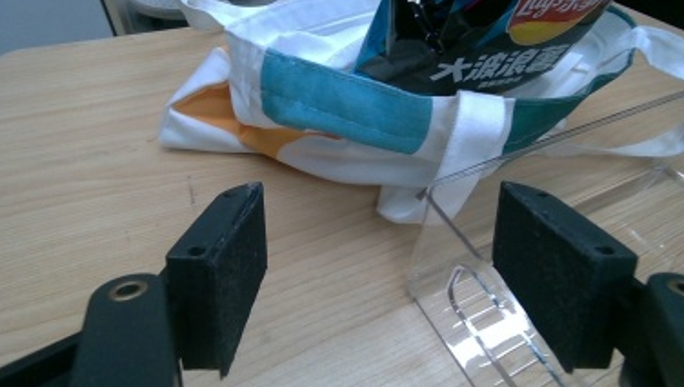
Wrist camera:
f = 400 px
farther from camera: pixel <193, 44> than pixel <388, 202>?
yes
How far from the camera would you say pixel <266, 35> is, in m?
0.328 m
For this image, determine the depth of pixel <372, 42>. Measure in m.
0.270 m
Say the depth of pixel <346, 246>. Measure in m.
0.253 m
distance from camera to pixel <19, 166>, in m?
0.288 m
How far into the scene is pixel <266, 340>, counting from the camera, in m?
0.209 m
